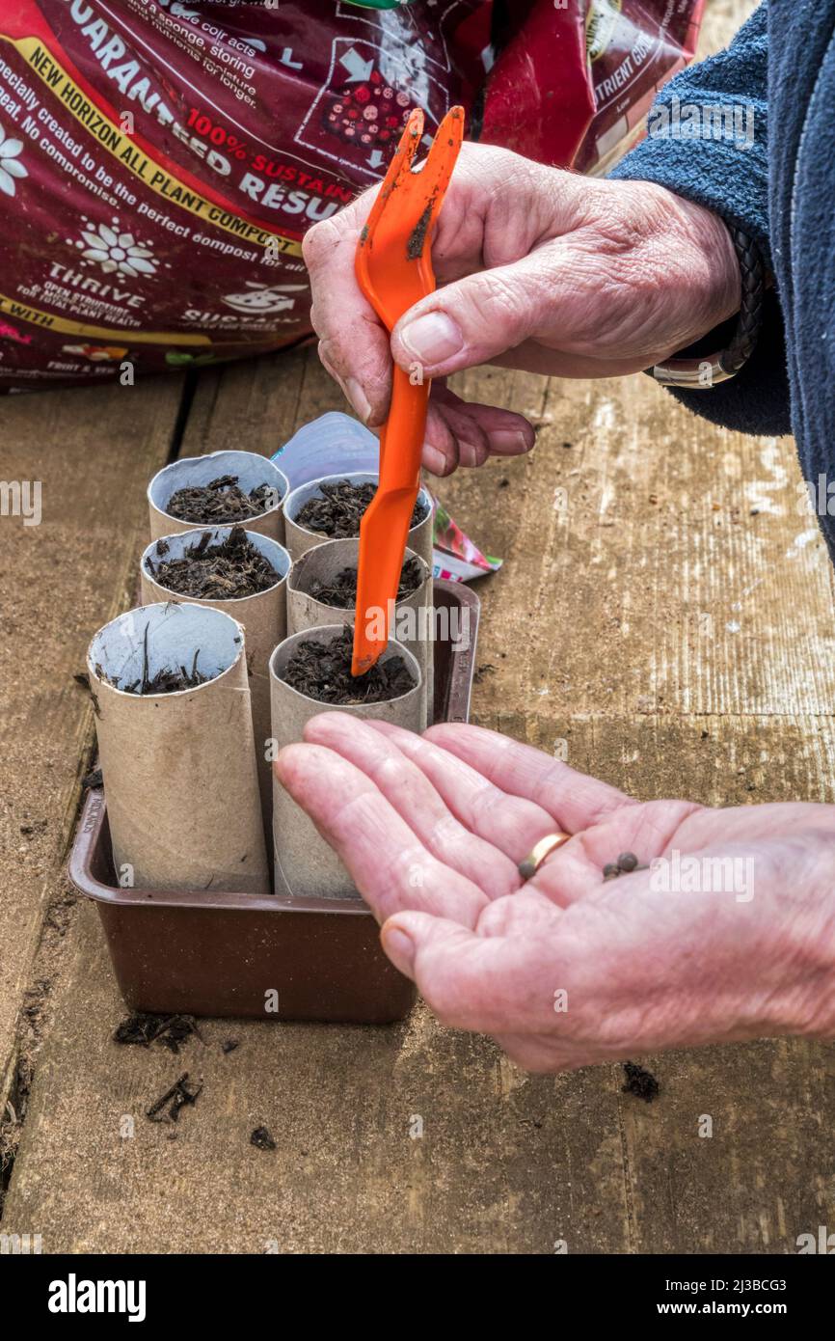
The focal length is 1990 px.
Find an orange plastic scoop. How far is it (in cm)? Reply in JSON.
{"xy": [408, 413], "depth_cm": 57.0}
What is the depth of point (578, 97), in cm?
75.2
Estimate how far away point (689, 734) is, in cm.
70.0
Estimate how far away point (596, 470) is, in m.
0.82
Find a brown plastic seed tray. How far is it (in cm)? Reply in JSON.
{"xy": [251, 927], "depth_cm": 57.4}
